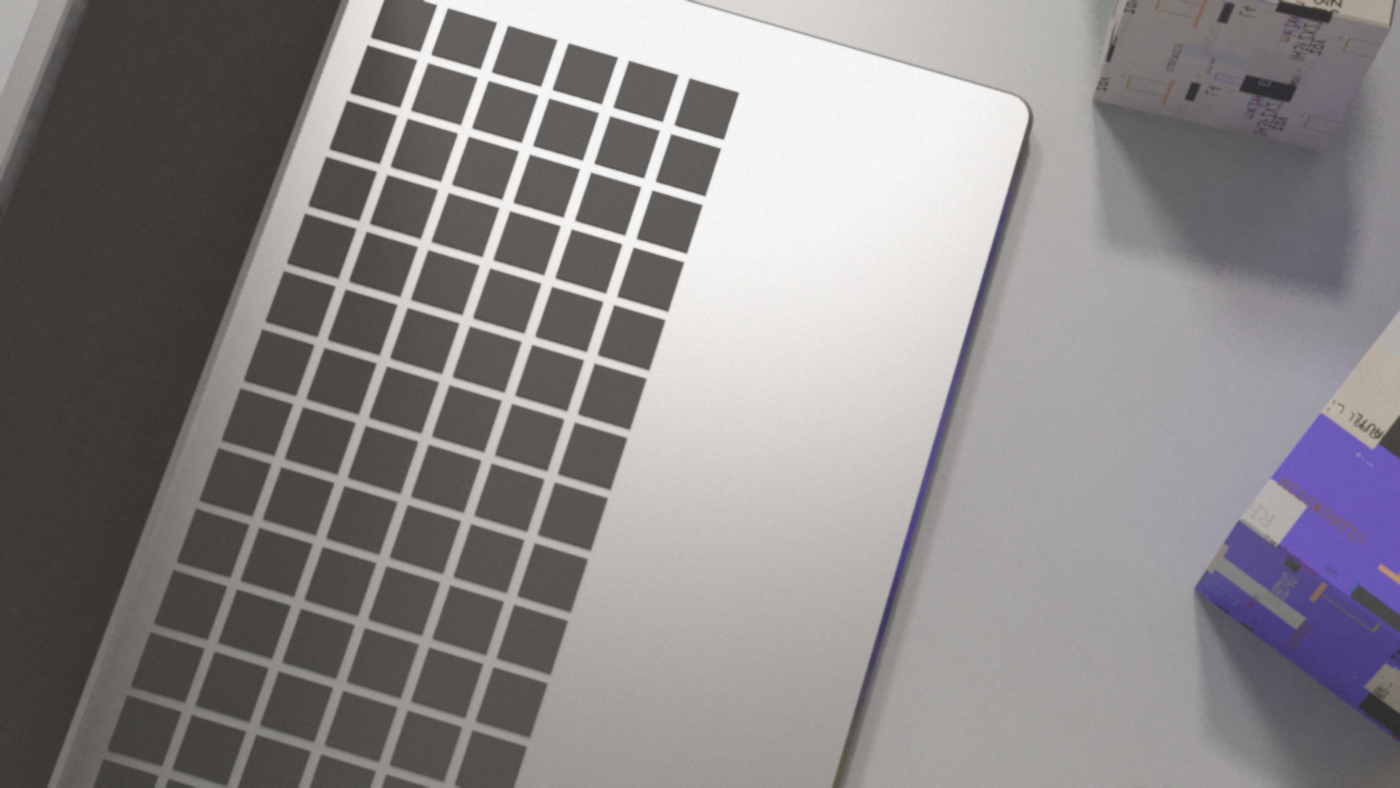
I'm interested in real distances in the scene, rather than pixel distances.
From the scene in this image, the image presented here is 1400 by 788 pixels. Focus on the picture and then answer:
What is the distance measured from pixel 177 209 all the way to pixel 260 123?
0.059 meters

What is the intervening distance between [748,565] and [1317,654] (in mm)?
162

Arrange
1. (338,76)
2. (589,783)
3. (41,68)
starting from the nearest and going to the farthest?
(41,68), (589,783), (338,76)

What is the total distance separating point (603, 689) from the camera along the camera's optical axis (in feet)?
3.068

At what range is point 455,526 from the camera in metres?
0.948

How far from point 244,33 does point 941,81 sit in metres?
0.215

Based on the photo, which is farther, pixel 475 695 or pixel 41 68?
pixel 475 695

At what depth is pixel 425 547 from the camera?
3.103 feet

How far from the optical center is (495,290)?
972 millimetres

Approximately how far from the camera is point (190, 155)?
0.897m

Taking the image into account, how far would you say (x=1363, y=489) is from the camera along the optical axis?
0.899 meters

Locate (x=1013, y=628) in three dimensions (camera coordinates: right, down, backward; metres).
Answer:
(0.090, 0.067, -0.957)

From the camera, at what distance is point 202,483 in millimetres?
951

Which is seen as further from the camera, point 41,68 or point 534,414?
point 534,414

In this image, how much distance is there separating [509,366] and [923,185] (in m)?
0.135

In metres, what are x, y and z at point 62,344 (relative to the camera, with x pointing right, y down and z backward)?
(-0.161, -0.012, -0.839)

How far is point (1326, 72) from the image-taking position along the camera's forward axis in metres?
0.959
